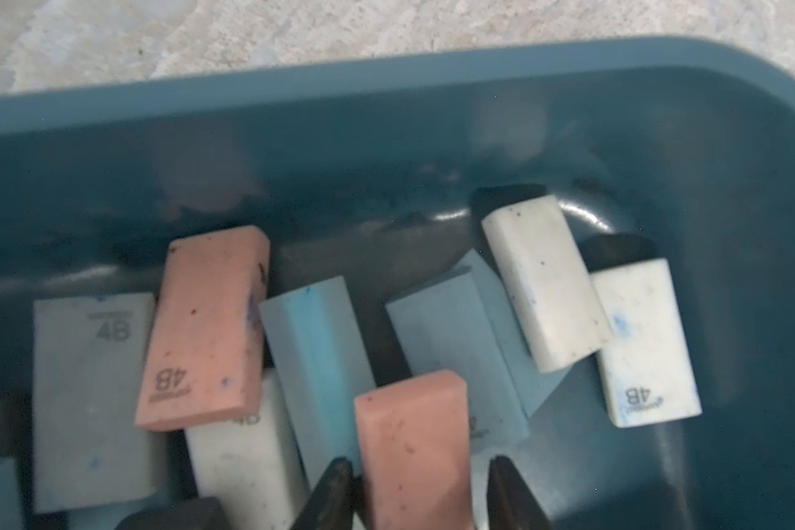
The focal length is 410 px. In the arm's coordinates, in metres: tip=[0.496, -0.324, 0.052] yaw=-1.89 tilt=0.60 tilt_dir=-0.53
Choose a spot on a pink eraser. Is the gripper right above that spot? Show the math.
Pink eraser: at (205, 359)
Going straight down, the gripper lands at: (423, 471)
Offset right in the picture ~ -0.049 m
Offset up in the picture ~ 0.025 m
Picture right, in the arm's axes = (cos(yaw), sin(yaw)) = (cos(-1.89), sin(-1.89)) = (-0.314, -0.949)
Picture up, in the arm's axes = (-sin(yaw), cos(yaw)) = (0.949, -0.314)
Move = offset right * picture right + offset up * picture up = -0.049 * (-0.314, -0.949) + 0.025 * (0.949, -0.314) = (0.039, 0.039) m
Goal = tip + move = (0.496, -0.324) + (0.039, 0.039) = (0.535, -0.285) m
Distance to move = sqrt(0.039**2 + 0.039**2) = 0.055 m
Lined up (within 0.02 m)? 0.055 >= 0.02, so no
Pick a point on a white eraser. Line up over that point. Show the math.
White eraser: at (648, 379)
Going straight down, the gripper lands at: (423, 471)
Offset right in the picture ~ 0.070 m
Offset up in the picture ~ 0.014 m
Picture right, in the arm's axes = (cos(yaw), sin(yaw)) = (cos(-1.89), sin(-1.89)) = (-0.314, -0.949)
Picture up, in the arm's axes = (-sin(yaw), cos(yaw)) = (0.949, -0.314)
Move = offset right * picture right + offset up * picture up = 0.070 * (-0.314, -0.949) + 0.014 * (0.949, -0.314) = (-0.009, -0.071) m
Goal = tip + move = (0.496, -0.324) + (-0.009, -0.071) = (0.487, -0.395) m
Distance to move = sqrt((-0.009)**2 + (-0.071)**2) = 0.072 m
Lined up already (within 0.02 m)? 0.072 >= 0.02, so no
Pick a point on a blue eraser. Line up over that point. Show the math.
Blue eraser: at (310, 323)
Going straight down, the gripper lands at: (423, 471)
Offset right in the picture ~ -0.026 m
Offset up in the picture ~ 0.032 m
Picture right, in the arm's axes = (cos(yaw), sin(yaw)) = (cos(-1.89), sin(-1.89)) = (-0.314, -0.949)
Picture up, in the arm's axes = (-sin(yaw), cos(yaw)) = (0.949, -0.314)
Move = offset right * picture right + offset up * picture up = -0.026 * (-0.314, -0.949) + 0.032 * (0.949, -0.314) = (0.039, 0.015) m
Goal = tip + move = (0.496, -0.324) + (0.039, 0.015) = (0.535, -0.309) m
Distance to move = sqrt(0.039**2 + 0.015**2) = 0.042 m
Lined up already (within 0.02 m)? 0.042 >= 0.02, so no
